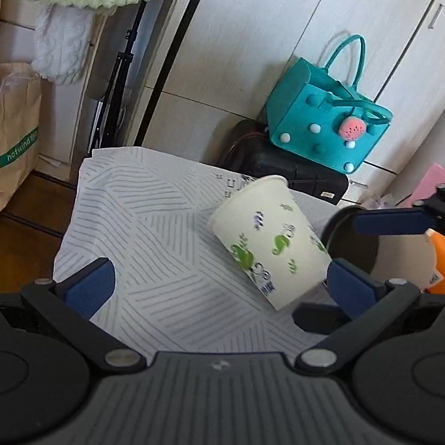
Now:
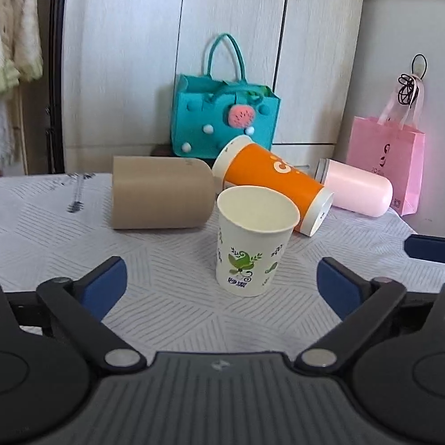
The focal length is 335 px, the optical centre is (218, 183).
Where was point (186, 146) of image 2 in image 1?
[285, 137]
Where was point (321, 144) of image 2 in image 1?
[387, 170]
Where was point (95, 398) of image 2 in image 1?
on the gripper
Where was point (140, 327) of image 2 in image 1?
hidden
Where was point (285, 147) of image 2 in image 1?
hidden
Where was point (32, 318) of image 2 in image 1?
on the gripper
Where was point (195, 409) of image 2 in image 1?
on the gripper
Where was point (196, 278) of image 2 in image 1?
hidden
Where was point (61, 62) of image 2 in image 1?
out of view
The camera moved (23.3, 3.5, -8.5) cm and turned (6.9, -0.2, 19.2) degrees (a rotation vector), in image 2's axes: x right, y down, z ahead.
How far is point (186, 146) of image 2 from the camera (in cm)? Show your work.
Same point in image 1: (285, 137)
Lens distortion: small
Corrected for the turn = (285, 137) rotated by (-6.9, 0.2, -19.2) degrees = (273, 158)
Parallax in x = 273 - 186 = 87 px
Pixels from centre = 273 - 218 = 55 px
Depth = (focal length * move right - pixels from centre * move ahead) / parallax = (335 * 23.3 - 55 * (-8.5)) / 87 = (7805.5 - (-467.5)) / 87 = 8273 / 87 = 95.1 cm
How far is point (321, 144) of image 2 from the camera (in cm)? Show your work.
Same point in image 1: (387, 170)
Lens distortion: too large to triangulate
Depth by eye: about 133.8 cm
